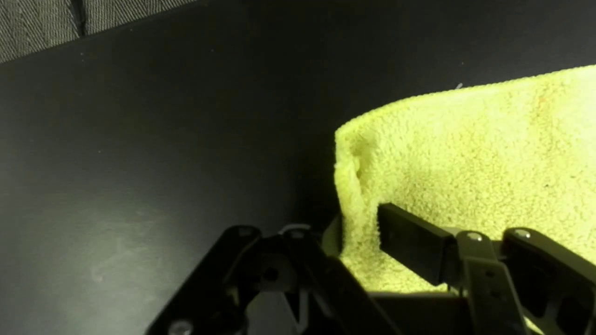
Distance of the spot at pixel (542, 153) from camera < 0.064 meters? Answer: No.
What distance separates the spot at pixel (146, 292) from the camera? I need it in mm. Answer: About 172 millimeters.
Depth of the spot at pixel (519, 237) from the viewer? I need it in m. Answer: About 0.117 meters.
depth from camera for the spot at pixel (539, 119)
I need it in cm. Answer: About 15.6 centimeters.
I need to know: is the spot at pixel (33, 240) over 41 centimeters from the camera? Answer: No.
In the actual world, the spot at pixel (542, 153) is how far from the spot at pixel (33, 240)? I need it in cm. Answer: About 25.0 centimeters.
